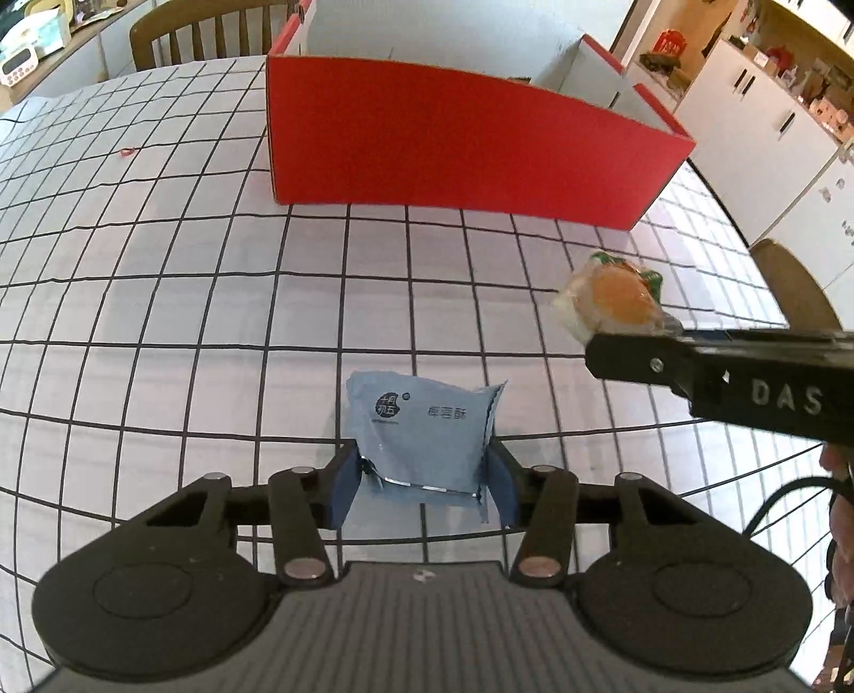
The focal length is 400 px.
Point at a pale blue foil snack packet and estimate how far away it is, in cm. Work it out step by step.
Location: (421, 432)
Edges: (412, 501), (425, 378)
Span in pixels = sqrt((425 - 412)^2 + (501 - 378)^2) = 124 px
Actual span: about 5.0 cm
Distance = focal length * actual span / span in pixels = 400 * 5.0 / 124 = 16.1 cm
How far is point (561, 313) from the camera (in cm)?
17.5
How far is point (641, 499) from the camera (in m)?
0.081
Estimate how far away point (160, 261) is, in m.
0.205
